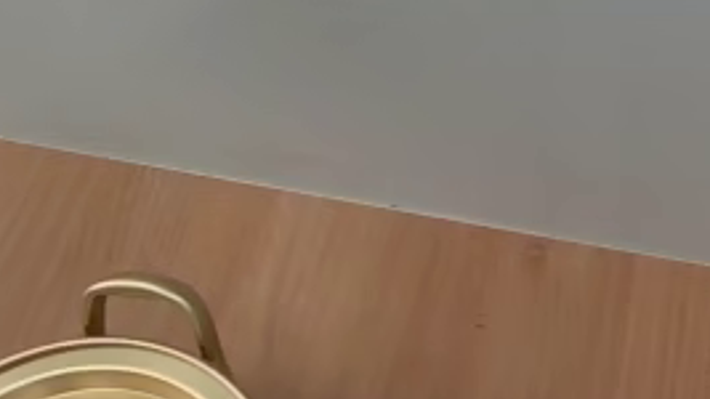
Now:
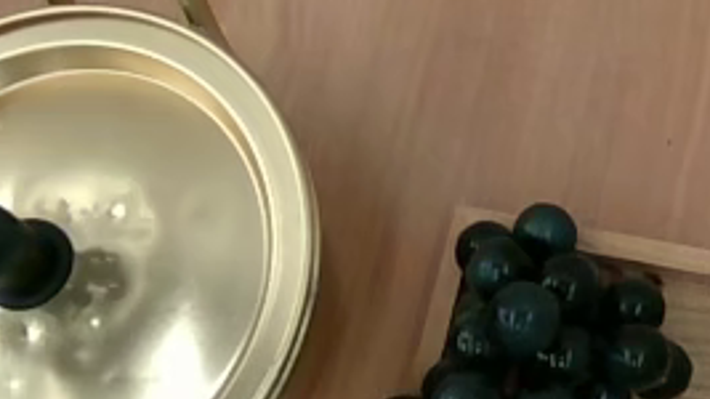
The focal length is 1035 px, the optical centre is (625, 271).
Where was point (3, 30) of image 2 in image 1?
[45, 354]
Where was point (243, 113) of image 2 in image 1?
out of view
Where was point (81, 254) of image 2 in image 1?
out of view
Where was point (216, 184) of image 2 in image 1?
out of view
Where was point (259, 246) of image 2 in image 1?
out of view
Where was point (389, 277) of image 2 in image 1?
out of view
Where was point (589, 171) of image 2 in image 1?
out of view
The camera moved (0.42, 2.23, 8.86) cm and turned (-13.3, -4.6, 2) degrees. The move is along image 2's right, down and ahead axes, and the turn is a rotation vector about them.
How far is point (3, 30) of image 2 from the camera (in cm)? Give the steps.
In image 1: (45, 354)
Lens distortion: too large to triangulate
Estimated depth ~ 33.0 cm
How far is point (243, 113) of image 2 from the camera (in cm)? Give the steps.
In image 1: out of view, so can't triangulate
Estimated depth ~ 31.6 cm
